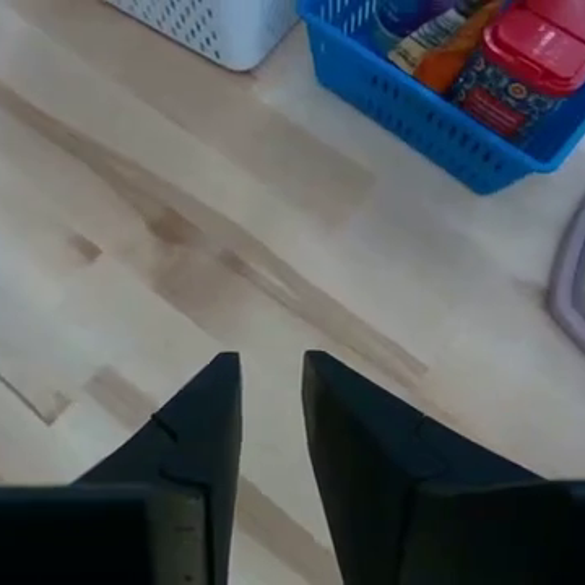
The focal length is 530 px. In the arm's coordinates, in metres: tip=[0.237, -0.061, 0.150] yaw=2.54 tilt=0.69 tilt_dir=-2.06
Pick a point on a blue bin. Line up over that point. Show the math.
Blue bin: at (486, 161)
Spot straight below the gripper: (284, 430)
Error right in the image: about 0.105 m
Error up in the image: about 0.129 m
Image right, in the arm's axes = (cos(yaw), sin(yaw)) = (cos(2.54), sin(2.54)) = (-0.824, 0.566)
Image up, in the arm's axes = (-sin(yaw), cos(yaw)) = (-0.566, -0.824)
Move = error right * image right + error up * image up = 0.105 * (-0.824, 0.566) + 0.129 * (-0.566, -0.824) = (-0.160, -0.047) m
New position = tip + move = (0.237, -0.061) + (-0.160, -0.047) = (0.077, -0.108) m
Length of the move = sqrt((-0.160)^2 + (-0.047)^2) = 0.167 m
Lined up before the move (within 0.02 m)? 0.167 >= 0.02, so no
